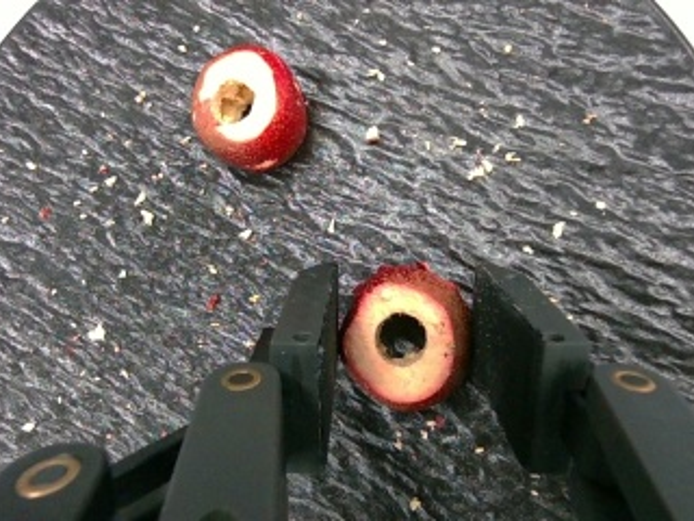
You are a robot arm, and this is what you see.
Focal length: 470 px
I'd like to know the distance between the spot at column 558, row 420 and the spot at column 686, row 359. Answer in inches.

Somewhere around 1.8 in.

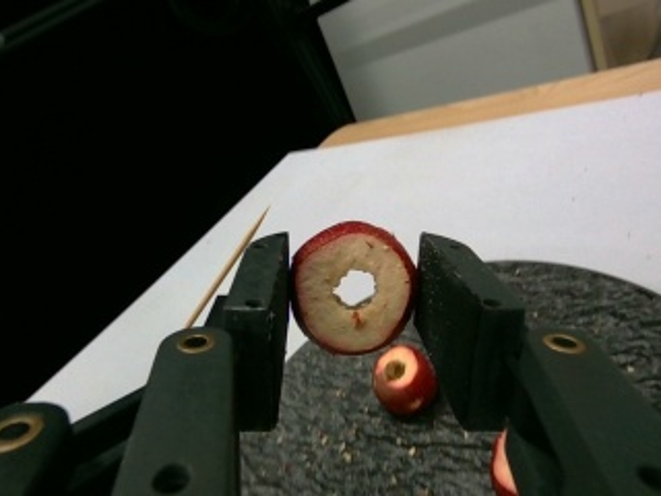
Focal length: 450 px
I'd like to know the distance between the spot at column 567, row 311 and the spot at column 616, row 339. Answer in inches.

Somewhere around 0.9 in.

